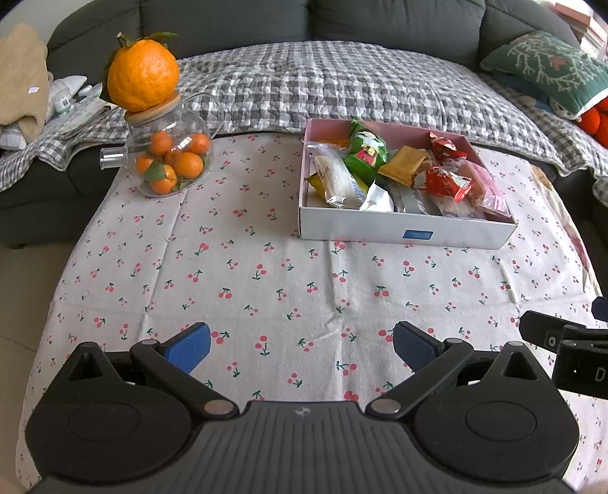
Between the spot at (181, 170) and the large orange at pixel (142, 76), what's the distance? Answer in cm. Number only.
15
I want to know how far the spot at (231, 195) is from the camera. Answer in cm. Number only.
35
Can you tell me whether the spot at (430, 268) or the spot at (241, 202) is closer to the camera?
spot at (430, 268)
